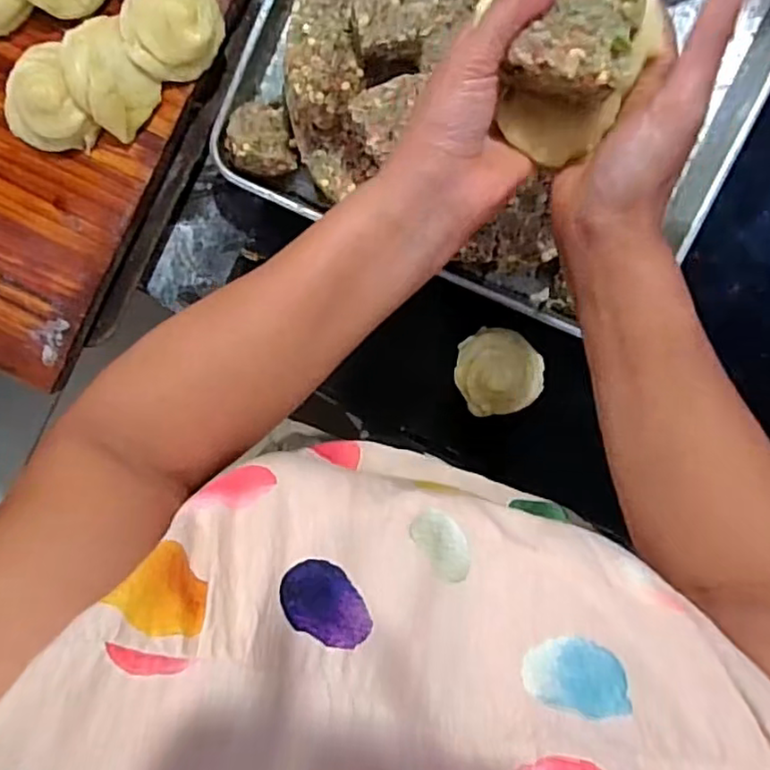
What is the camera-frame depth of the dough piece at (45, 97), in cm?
53.5
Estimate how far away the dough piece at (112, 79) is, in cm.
52.7
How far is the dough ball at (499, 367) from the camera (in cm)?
58.6
